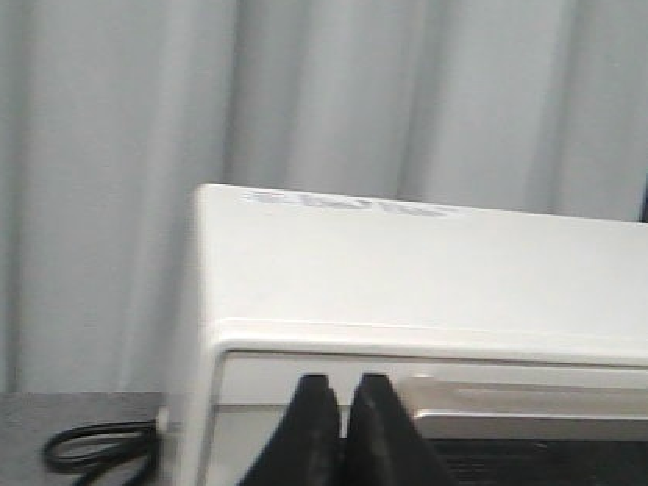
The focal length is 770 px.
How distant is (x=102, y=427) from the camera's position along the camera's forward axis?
1.806ft

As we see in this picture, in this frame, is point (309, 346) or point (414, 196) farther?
point (414, 196)

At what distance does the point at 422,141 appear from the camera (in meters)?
0.624

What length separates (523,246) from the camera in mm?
468

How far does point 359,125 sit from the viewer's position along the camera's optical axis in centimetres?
59.8

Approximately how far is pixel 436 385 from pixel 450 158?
12.56 inches

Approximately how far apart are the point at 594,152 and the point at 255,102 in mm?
294

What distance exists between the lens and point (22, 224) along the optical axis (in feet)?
1.864

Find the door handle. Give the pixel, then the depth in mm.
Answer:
[556, 408], 322 mm

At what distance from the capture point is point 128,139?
1.821 ft

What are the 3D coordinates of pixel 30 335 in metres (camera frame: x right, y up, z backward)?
(-0.223, -0.070, -0.599)

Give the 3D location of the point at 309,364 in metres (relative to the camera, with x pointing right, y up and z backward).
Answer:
(-0.006, -0.050, -0.319)

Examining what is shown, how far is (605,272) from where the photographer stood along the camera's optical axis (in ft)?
1.455

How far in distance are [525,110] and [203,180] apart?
25.6 cm

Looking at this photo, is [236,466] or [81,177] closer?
[236,466]

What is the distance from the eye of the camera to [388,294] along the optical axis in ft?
1.189

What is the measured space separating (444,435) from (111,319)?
0.361 m

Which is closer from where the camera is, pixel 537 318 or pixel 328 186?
pixel 537 318
